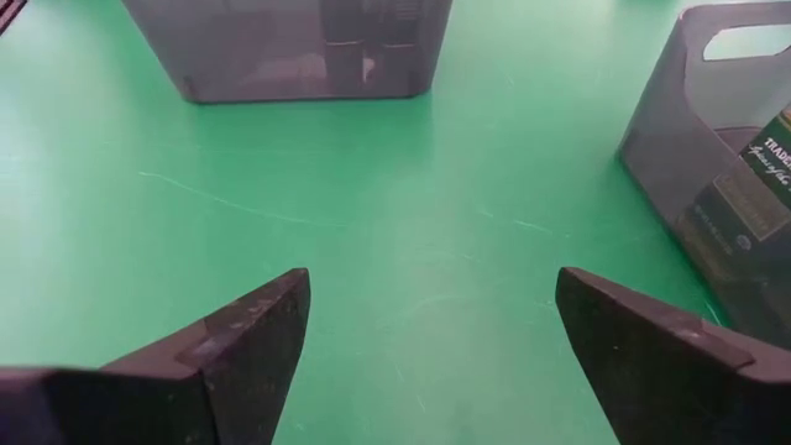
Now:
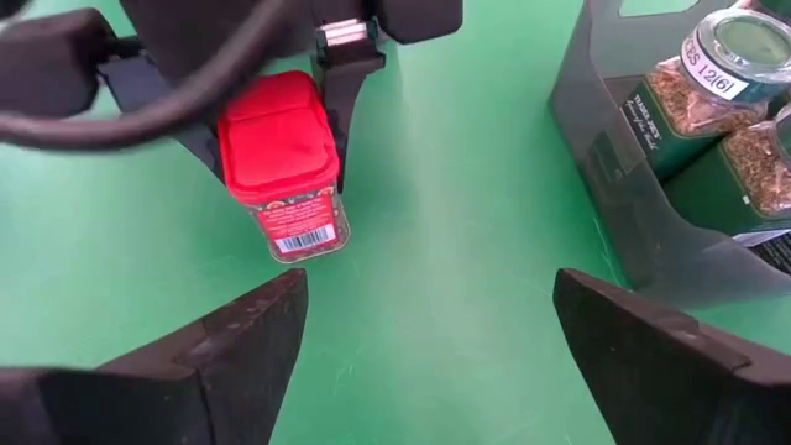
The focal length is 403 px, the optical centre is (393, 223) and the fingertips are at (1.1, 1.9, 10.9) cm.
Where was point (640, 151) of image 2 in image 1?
[783, 210]
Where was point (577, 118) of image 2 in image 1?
[667, 175]
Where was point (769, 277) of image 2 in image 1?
out of view
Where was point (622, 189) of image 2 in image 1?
[749, 263]
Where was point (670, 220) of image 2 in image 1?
out of view
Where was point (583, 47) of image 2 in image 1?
[675, 81]
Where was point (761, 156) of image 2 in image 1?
out of view
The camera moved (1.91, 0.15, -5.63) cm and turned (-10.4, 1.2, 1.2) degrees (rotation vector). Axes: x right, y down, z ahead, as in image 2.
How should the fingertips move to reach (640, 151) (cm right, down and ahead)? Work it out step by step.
Match in image 1: (783, 210)
Lens distortion: small
With the camera's turn undone = (783, 210) rotated by (10.4, -1.2, -1.2) degrees = (775, 128)
Disparity in x = 775 - 640 = 135 px
Pixels from centre = 775 - 393 = 382 px
Depth = (focal length × move right - pixels from centre × move ahead) / disparity = (403 × 1.91 - 382 × (-5.63)) / 135 = (769.73 - (-2150.66)) / 135 = 2920.39 / 135 = 21.6 cm
Right of the camera ≈ 13.4 cm
Down from the camera ≈ -3.9 cm
From the fingertips = (right, down, depth) - fingertips = (13.4, -3.9, 21.6) - (1.1, 1.9, 10.9) = (12.3, -5.8, 10.7) cm
Would the fingertips close on that exact spot? no
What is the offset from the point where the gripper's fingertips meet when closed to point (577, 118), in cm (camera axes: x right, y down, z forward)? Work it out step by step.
Match in image 1: (667, 175)
Lens distortion: small
With the camera's turn undone = (667, 175) rotated by (10.4, -1.2, -1.2) degrees = (664, 94)
Disparity in x = 664 - 577 = 87 px
Pixels from centre = 664 - 393 = 271 px
Depth = (focal length × move right - pixels from centre × move ahead) / disparity = (403 × 1.91 - 271 × (-5.63)) / 87 = (769.73 - (-1525.73)) / 87 = 2295.46 / 87 = 26.4 cm
Right of the camera ≈ 12.2 cm
Down from the camera ≈ -7.0 cm
From the fingertips = (right, down, depth) - fingertips = (12.2, -7.0, 26.4) - (1.1, 1.9, 10.9) = (11.1, -8.9, 15.5) cm
Would the fingertips close on that exact spot? no
